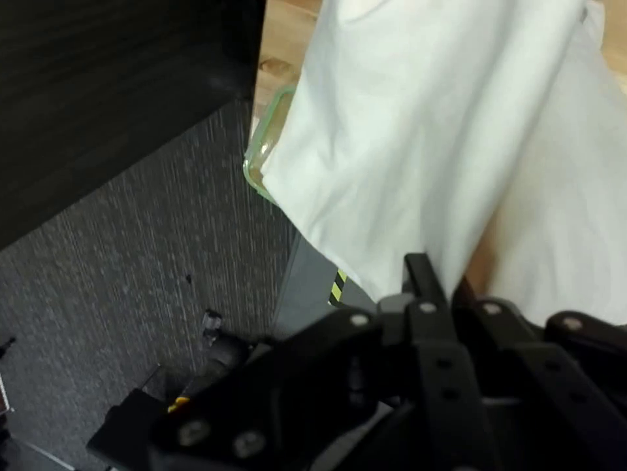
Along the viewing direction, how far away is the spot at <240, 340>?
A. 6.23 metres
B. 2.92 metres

B

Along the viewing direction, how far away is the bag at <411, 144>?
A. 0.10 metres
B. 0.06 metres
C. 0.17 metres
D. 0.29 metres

C

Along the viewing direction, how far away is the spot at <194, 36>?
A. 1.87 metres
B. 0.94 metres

B

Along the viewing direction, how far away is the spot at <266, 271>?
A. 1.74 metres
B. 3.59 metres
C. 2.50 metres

C

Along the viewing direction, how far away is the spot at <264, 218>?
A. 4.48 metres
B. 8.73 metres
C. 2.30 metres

C

